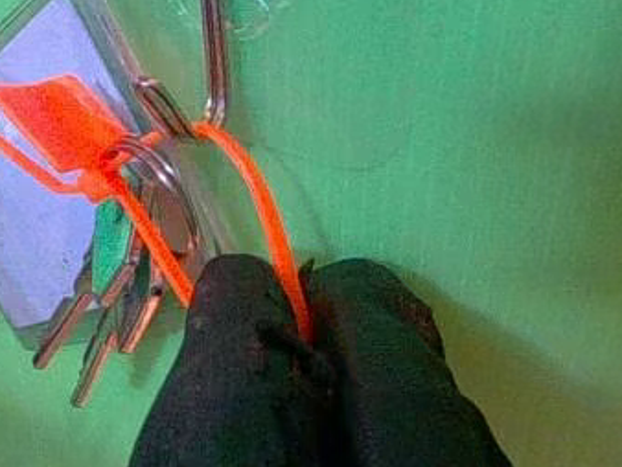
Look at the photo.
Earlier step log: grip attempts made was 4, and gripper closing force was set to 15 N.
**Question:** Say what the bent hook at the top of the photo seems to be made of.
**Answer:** Shiny metal

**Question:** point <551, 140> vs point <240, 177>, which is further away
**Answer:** Point <240, 177>

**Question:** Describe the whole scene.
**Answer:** Two dark gripper fingers reach up from the bottom edge, with a bright orange strap running between them. The strap passes by a bent metal hook and a ring, near what look like several keys. A clear, flat-sided item lies at the left, and the background is a plain green surface.

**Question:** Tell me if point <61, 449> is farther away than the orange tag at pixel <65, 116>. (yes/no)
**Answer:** Yes

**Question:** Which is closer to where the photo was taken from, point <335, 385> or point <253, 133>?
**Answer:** Point <335, 385>

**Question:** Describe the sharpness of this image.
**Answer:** The image is somewhat soft and grainy, with fine details smeared.

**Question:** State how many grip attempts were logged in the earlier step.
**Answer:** The log recorded 4 grip attempts.

